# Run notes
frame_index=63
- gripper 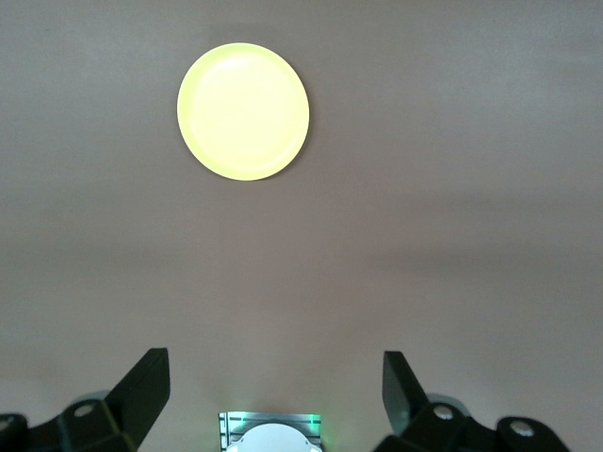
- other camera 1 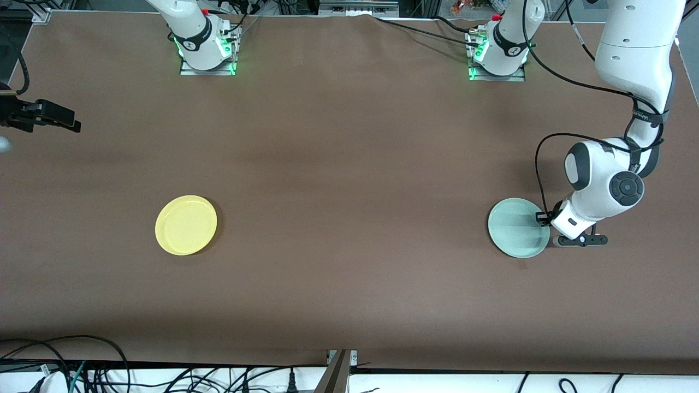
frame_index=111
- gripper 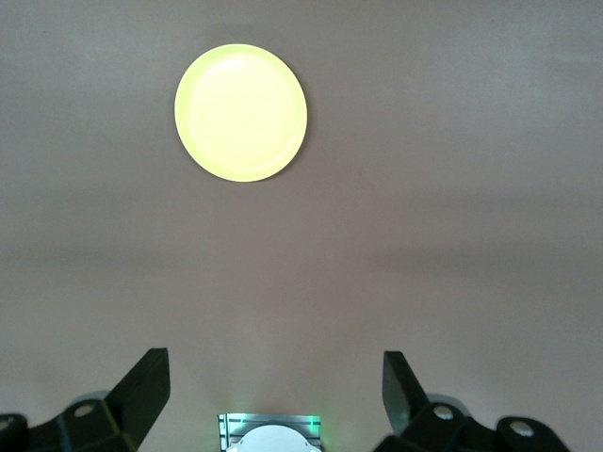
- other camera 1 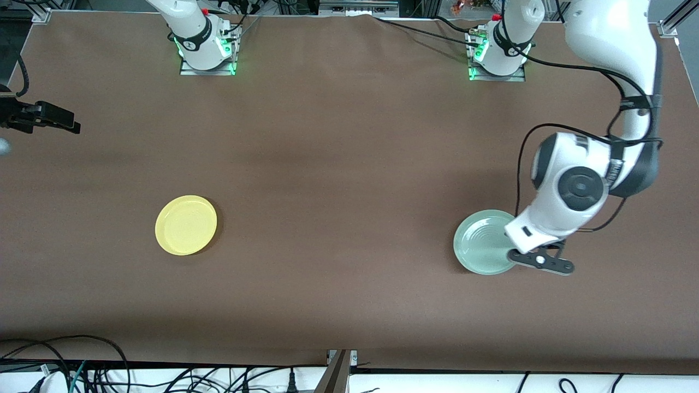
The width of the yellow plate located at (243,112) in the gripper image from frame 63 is 188 millimeters.
